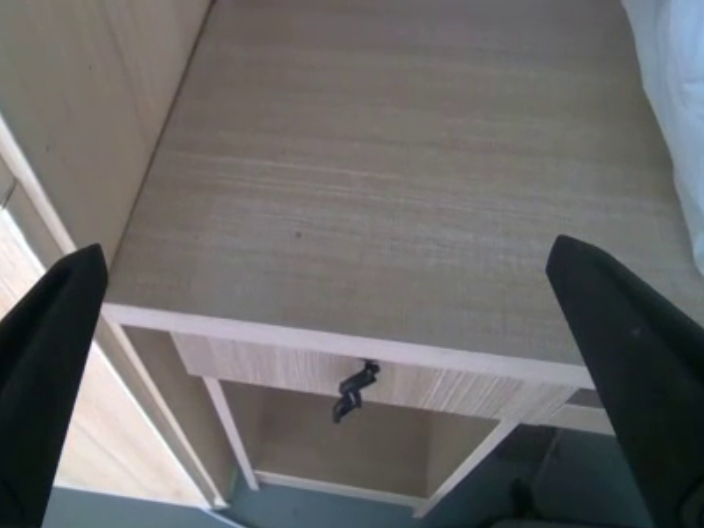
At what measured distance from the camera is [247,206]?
0.393 m

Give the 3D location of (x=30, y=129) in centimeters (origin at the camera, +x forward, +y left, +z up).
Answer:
(25.0, 14.9, 6.3)

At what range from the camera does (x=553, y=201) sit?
1.364 ft

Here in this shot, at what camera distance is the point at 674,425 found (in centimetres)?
9.5

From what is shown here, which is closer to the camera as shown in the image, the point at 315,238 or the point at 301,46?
the point at 315,238

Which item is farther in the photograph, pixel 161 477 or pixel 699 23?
pixel 161 477

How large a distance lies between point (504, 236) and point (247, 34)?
0.273 meters

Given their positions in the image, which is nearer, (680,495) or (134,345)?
(680,495)

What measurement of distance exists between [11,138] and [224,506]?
0.818 metres

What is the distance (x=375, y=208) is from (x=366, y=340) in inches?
3.81

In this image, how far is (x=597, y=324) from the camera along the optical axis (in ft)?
0.382

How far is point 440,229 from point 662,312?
29.3 centimetres

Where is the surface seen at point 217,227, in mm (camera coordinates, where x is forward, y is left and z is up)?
(382, 91, 24)

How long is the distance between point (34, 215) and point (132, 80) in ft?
0.419

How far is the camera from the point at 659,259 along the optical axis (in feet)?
1.300

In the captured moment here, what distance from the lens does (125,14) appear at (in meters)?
0.333

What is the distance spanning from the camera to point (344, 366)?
1.379 ft

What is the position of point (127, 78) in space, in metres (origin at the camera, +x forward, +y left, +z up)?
(0.349, 0.141, 0.117)

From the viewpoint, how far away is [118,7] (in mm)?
323

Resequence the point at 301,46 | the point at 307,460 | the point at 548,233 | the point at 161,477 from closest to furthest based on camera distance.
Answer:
1. the point at 548,233
2. the point at 301,46
3. the point at 161,477
4. the point at 307,460

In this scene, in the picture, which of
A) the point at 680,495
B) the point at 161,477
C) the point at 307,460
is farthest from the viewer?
the point at 307,460

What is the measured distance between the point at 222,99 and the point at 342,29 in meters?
0.123

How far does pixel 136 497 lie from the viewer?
0.840m
